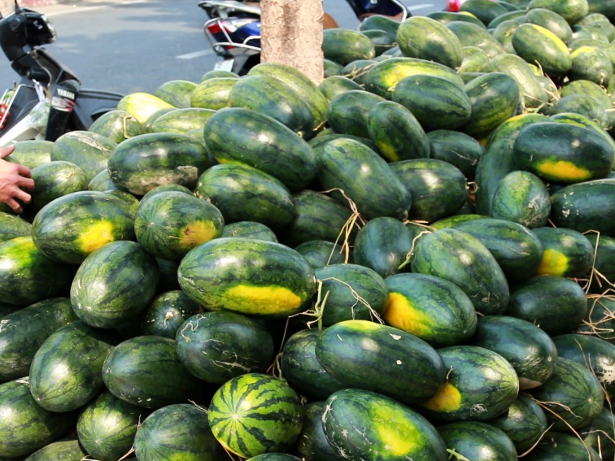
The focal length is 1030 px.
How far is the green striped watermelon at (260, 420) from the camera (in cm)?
281.4
